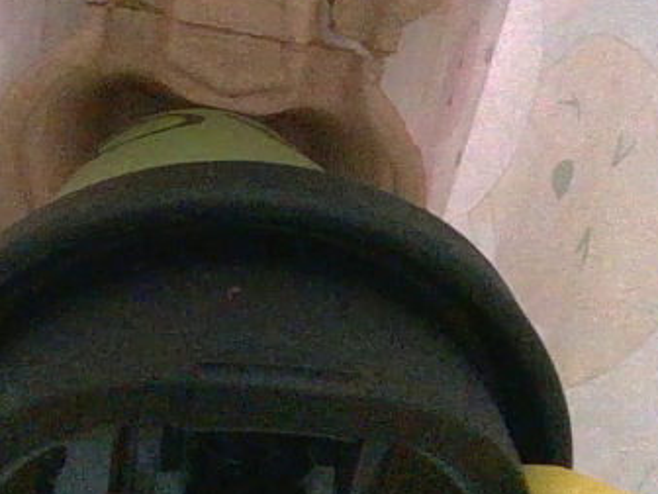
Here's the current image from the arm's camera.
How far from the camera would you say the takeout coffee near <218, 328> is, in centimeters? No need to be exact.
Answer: about 7 centimeters
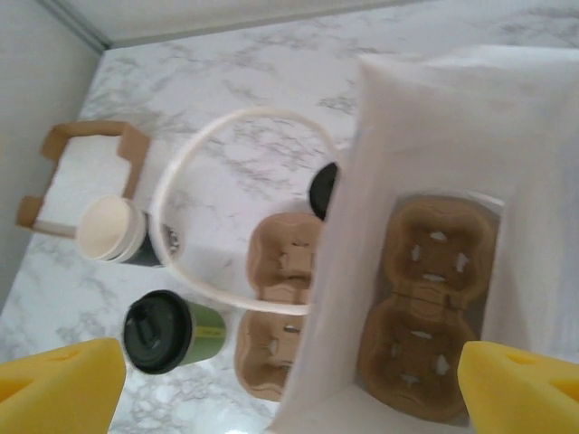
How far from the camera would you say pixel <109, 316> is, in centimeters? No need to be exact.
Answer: about 56 centimeters
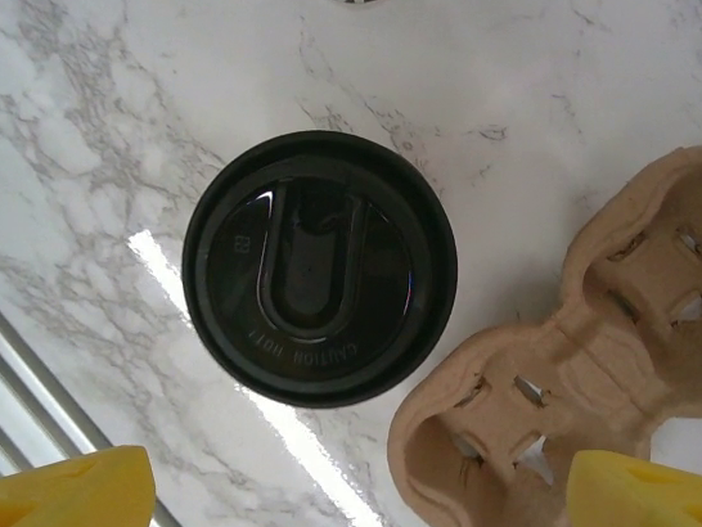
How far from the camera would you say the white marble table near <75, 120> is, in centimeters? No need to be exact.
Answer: about 28 centimeters
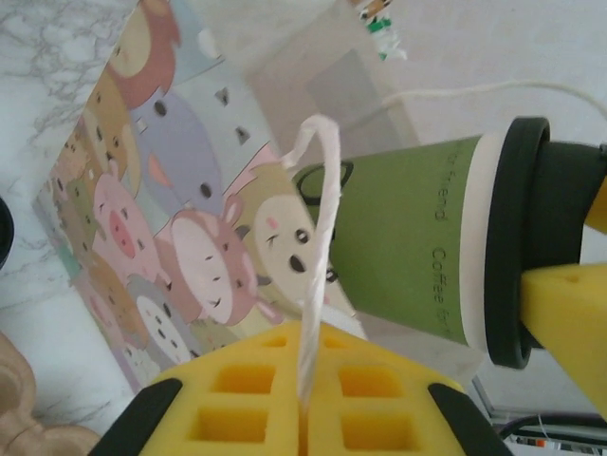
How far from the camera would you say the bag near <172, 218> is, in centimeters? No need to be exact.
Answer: about 17 centimeters
